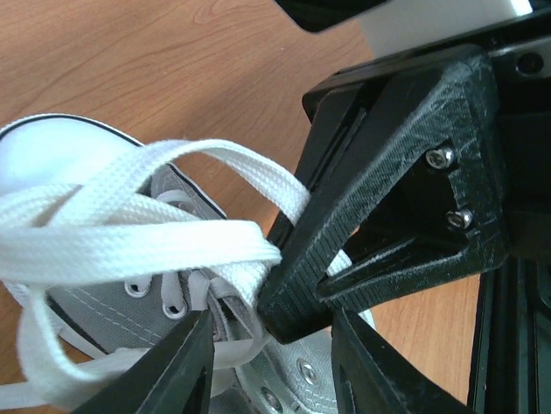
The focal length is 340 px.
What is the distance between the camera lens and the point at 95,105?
205 mm

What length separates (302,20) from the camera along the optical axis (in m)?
0.11

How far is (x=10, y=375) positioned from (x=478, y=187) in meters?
0.18

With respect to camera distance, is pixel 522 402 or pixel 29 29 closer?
pixel 29 29

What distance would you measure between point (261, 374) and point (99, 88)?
7.68 inches

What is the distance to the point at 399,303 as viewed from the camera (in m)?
0.23

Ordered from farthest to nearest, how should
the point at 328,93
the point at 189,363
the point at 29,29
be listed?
the point at 29,29, the point at 328,93, the point at 189,363

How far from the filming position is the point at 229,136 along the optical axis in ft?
0.78

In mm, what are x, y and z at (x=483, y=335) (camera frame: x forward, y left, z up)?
(256, -156, -97)

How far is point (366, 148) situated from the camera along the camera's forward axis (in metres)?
0.09

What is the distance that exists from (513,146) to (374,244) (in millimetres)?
49

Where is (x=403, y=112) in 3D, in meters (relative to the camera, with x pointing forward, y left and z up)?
(0.086, -0.032, 0.024)

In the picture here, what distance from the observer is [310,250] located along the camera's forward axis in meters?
0.09

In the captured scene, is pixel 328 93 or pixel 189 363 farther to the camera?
pixel 328 93

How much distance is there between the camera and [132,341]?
119 mm

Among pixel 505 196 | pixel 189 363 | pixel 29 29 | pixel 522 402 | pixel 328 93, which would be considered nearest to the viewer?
pixel 189 363

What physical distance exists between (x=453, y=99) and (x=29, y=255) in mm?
98

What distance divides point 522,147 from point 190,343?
0.331 ft

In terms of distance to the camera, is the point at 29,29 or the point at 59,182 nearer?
the point at 59,182

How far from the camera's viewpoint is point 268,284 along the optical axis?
0.09m

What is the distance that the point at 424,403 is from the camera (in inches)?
2.09

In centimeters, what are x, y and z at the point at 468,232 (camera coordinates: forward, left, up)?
(9.9, -5.6, -0.7)

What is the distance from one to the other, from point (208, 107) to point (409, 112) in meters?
0.18
